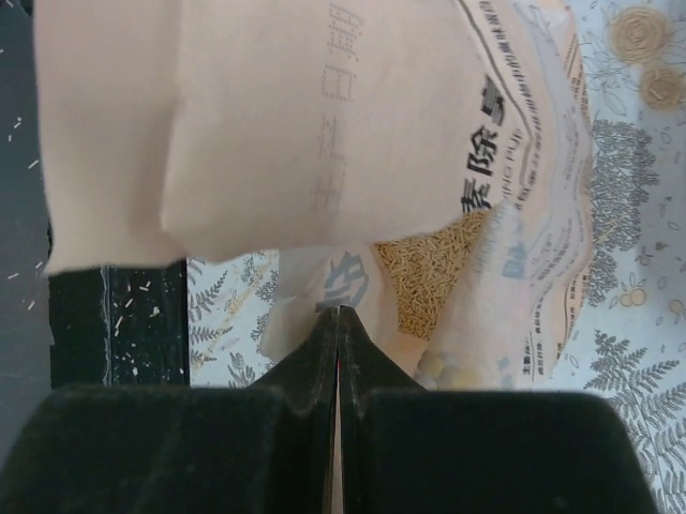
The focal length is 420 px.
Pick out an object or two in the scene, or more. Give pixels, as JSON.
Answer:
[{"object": "bag", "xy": [321, 107]}]

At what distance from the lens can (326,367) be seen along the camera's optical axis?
91mm

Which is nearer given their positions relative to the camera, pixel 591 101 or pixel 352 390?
pixel 352 390

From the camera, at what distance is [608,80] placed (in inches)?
11.31

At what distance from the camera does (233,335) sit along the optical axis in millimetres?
323

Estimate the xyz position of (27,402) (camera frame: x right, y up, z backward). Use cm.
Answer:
(-26.5, -11.8, -34.9)

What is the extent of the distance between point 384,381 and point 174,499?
0.06 meters

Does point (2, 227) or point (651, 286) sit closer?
point (651, 286)

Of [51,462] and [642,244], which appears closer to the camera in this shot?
[51,462]

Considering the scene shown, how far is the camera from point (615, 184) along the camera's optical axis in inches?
11.20

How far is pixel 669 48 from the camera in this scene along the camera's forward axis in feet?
0.93

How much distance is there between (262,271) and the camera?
32.1 cm

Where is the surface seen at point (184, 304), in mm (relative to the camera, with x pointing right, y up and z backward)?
(-126, -34, -334)

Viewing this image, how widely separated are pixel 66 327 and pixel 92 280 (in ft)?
0.15

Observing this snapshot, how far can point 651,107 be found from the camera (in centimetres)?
28.3

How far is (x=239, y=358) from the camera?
0.32m

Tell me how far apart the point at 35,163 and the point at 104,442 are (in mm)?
417

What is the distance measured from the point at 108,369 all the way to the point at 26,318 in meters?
0.09
